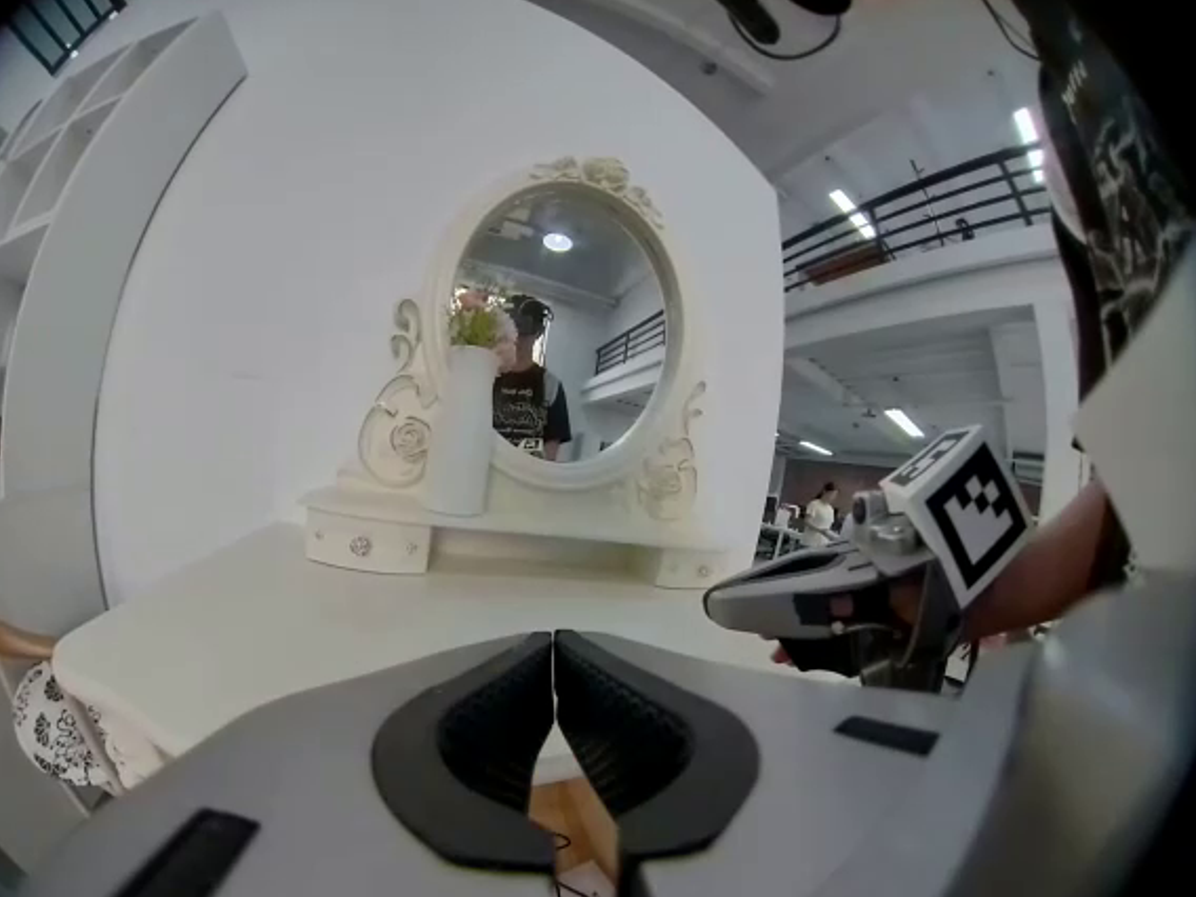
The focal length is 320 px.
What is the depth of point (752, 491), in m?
0.760
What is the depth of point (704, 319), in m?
0.632
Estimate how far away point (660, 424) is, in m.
0.623
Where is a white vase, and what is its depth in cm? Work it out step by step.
Position in the image: (455, 428)
Opposite edges: (451, 514), (473, 347)
Size in pixels = √((473 - 451)² + (514 - 347)²) = 168 px
True size ≈ 23.5 cm
Distance = focal length · true size / size in pixels = 320 · 23.5 / 168 = 44.8 cm
